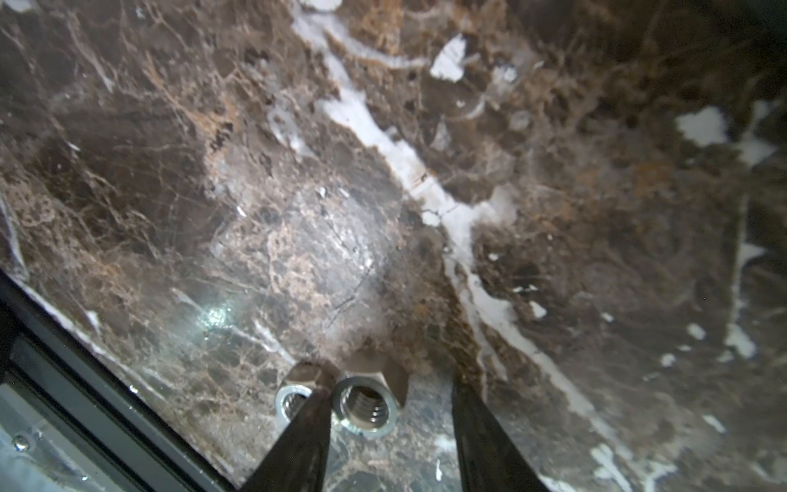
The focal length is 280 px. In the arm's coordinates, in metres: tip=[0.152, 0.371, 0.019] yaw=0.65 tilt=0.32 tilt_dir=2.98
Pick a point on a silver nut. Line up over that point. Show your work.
Silver nut: at (365, 411)
Where the gripper would land: (389, 403)
Gap right in the picture ~ -0.008 m
Gap up in the picture ~ -0.006 m
Picture right, in the arm's axes = (cos(yaw), sin(yaw)) = (cos(0.65), sin(0.65)) = (0.796, 0.605)
Picture up, in the arm's axes = (-sin(yaw), cos(yaw)) = (-0.605, 0.796)
Move = gap right * picture right + gap up * picture up = -0.008 * (0.796, 0.605) + (-0.006) * (-0.605, 0.796) = (-0.003, -0.010) m
Goal = tip + move = (0.152, 0.371) + (-0.003, -0.010) = (0.149, 0.361) m
Length of the move = sqrt((-0.003)**2 + (-0.010)**2) = 0.010 m
Lined up before the move (within 0.02 m)? 0.010 < 0.02, so yes
